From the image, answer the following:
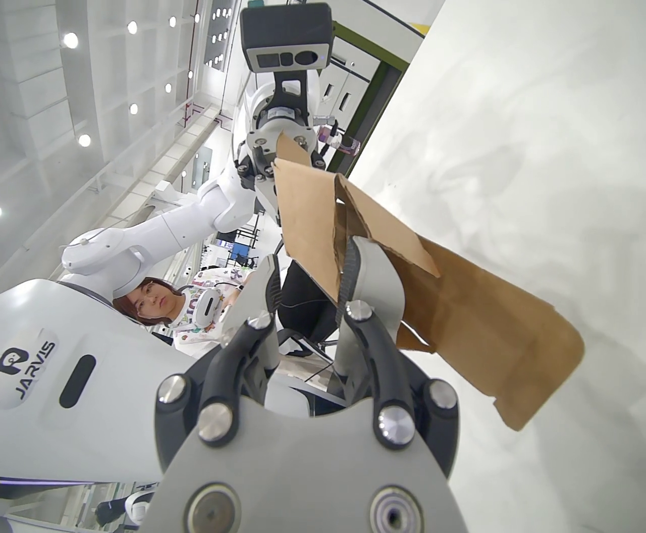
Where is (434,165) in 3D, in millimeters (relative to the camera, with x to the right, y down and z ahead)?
(158, -121, 331)

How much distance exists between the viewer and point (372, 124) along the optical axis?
0.987 meters

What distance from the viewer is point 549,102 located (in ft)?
0.659

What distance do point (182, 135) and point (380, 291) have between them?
20.970ft

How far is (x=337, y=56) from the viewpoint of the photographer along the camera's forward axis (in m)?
1.204

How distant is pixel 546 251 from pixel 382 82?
93.6 cm

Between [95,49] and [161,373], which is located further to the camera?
[95,49]

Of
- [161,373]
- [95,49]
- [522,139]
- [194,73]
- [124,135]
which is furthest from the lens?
[194,73]

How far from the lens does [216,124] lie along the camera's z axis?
203.37 inches

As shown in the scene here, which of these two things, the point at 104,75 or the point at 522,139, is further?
the point at 104,75

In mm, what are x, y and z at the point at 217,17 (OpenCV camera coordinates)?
(-1990, -4453, 4206)

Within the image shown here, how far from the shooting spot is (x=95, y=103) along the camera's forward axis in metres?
3.345

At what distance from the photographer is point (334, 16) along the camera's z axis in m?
1.079

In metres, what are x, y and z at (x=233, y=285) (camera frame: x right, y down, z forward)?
(-0.362, 0.134, 0.980)

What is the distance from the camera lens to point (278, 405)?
0.504 meters

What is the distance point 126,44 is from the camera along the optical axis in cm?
340.5

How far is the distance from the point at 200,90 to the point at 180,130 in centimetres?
95.3

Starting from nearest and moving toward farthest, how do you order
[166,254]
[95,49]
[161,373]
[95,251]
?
[161,373], [95,251], [166,254], [95,49]

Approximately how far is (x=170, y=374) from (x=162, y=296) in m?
0.589

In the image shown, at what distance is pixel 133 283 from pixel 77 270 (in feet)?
0.339

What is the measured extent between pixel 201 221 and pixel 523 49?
59.9 centimetres

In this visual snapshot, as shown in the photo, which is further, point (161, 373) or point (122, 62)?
point (122, 62)

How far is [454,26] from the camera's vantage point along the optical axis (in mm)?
342
